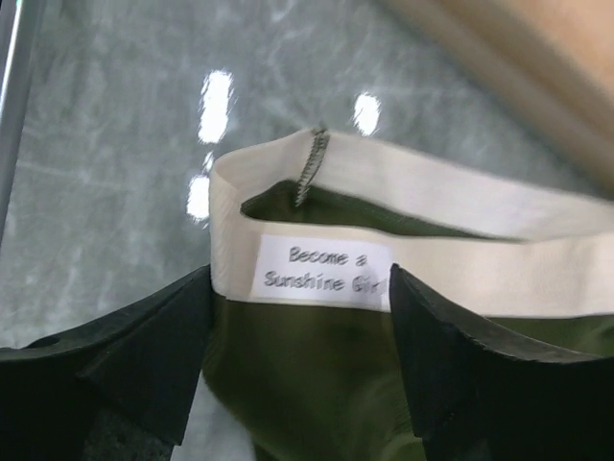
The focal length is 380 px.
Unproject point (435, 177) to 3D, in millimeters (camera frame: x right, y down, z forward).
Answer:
(61, -26, 189)

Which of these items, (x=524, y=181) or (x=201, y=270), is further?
(x=524, y=181)

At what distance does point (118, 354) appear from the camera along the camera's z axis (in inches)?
3.05

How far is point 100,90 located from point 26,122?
0.04 metres

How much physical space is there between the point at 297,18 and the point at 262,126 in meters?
0.06

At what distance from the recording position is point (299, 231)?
6.03 inches

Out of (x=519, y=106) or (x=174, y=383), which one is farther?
(x=519, y=106)

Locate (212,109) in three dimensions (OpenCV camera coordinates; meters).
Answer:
(-0.053, -0.063, 0.197)

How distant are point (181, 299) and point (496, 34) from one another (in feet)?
0.58

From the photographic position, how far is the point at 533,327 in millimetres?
191

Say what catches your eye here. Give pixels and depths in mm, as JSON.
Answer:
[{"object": "pale waistband", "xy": [460, 206], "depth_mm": 190}, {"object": "printed label", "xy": [321, 270], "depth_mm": 155}, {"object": "underwear", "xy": [289, 394], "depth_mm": 174}]

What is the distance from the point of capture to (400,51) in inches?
8.07

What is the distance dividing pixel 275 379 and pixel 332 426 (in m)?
0.04

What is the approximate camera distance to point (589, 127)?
0.18m

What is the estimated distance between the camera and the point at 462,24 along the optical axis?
0.18m

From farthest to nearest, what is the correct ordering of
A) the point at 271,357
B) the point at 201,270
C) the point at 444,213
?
the point at 444,213, the point at 271,357, the point at 201,270

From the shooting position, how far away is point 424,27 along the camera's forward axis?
0.20m

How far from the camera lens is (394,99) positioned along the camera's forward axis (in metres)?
0.20
